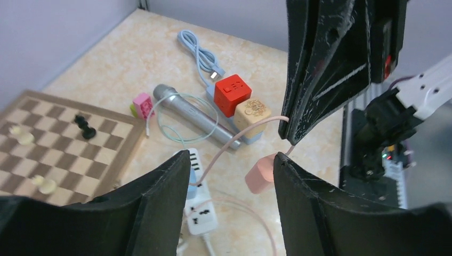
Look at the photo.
object width the red cube near (233, 90):
79 mm
Euclidean distance the chessboard near (82, 162) to the white power strip near (201, 221):
249 mm
the red cube near (233, 90) z-depth:
480 mm
the chessboard near (82, 162) z distance from camera:
425 mm
